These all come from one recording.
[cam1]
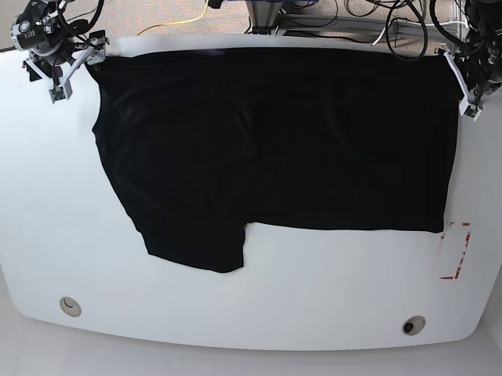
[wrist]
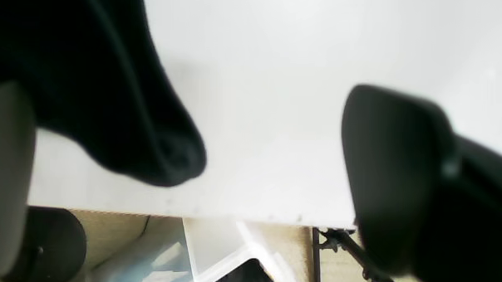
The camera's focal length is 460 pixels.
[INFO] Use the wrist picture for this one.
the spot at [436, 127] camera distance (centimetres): 7.4
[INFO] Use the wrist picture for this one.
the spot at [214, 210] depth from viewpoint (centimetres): 19.4
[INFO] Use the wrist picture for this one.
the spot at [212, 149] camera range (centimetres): 18.8
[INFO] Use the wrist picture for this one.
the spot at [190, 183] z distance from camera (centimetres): 18.8
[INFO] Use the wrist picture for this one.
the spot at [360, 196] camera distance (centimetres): 9.6
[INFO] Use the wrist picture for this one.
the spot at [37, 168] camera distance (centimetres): 16.7
